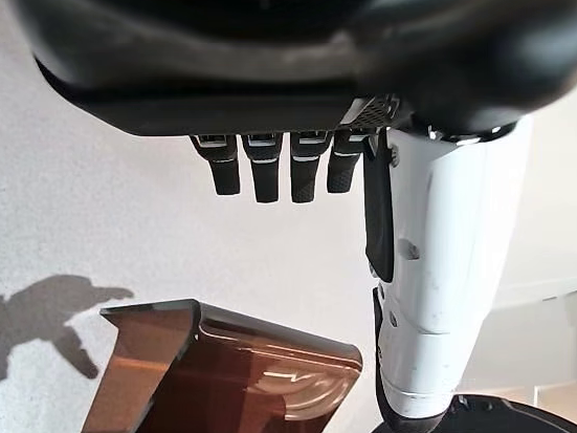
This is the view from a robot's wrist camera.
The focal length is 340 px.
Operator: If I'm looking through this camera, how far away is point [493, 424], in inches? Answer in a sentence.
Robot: The depth of point [493, 424] is 16.9 in.
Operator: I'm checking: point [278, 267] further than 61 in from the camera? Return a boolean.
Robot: false
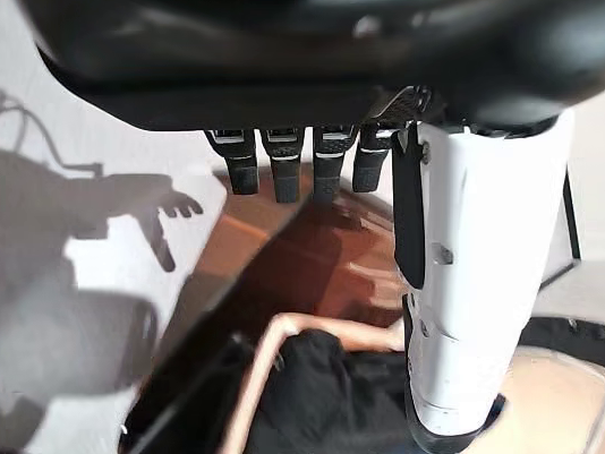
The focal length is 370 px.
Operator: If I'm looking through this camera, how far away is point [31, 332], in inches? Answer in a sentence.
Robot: The depth of point [31, 332] is 18.9 in.
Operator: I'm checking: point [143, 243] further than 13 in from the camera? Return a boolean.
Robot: true
